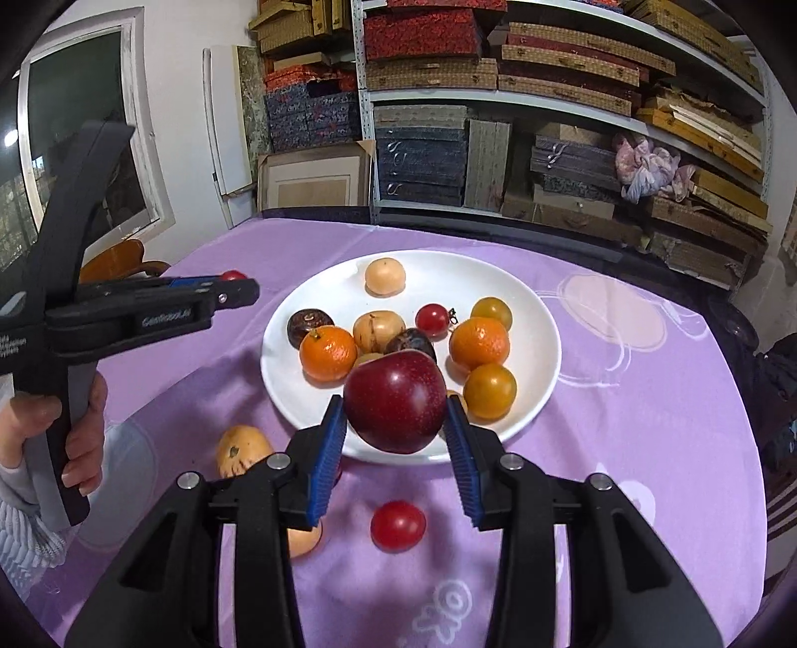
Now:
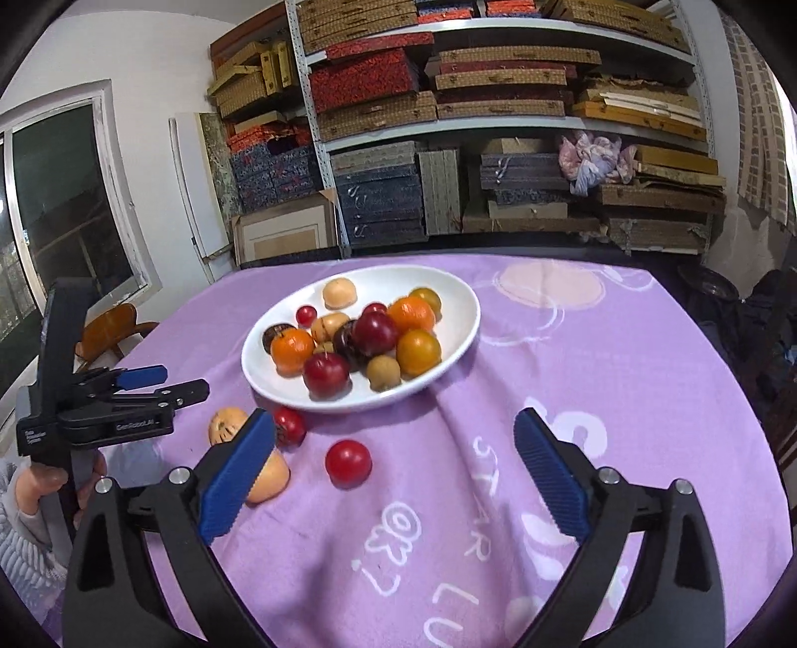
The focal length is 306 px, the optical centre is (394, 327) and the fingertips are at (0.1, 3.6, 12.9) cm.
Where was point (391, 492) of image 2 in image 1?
[446, 565]
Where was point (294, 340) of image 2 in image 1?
[333, 344]
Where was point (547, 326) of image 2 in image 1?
[615, 368]
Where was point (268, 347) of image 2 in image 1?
[296, 342]
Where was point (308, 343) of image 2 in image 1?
[349, 349]
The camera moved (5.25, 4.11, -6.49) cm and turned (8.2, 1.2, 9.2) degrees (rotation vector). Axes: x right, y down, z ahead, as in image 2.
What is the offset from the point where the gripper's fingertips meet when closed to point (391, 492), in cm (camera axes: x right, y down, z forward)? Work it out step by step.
Match in image 1: (446, 565)
Lens distortion: too large to triangulate
Depth by eye: about 18.2 cm
Right of the camera: about -0.2 cm
Down from the camera: about 10.9 cm
Offset = (right, down, depth) - fingertips = (-0.2, 10.9, 18.2) - (0.1, 3.6, 12.9) = (-0.3, 7.3, 5.3) cm
If I closed now, would that point be between the fingertips? no
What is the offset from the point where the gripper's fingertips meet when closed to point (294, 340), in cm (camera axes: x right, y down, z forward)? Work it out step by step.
Match in image 1: (333, 344)
Lens distortion: small
With the camera's turn undone = (333, 344) rotated by (-8.2, -1.2, -9.2) degrees = (332, 399)
Shift in y = 399 - 340 = 59 px
Pixels from centre = 399 - 327 = 72 px
Depth = (focal length * move down - pixels from centre * move ahead) / shift = (306 * 4.11 - 72 * (-6.49)) / 59 = (1257.66 - (-467.28)) / 59 = 1724.94 / 59 = 29.2 cm
Right of the camera: about -9.9 cm
Down from the camera: about 1.2 cm
Offset = (right, down, depth) - fingertips = (-9.9, 1.2, 29.2) - (0.1, 3.6, 12.9) = (-10.0, -2.4, 16.3) cm
If I closed now, would that point be between the fingertips? no
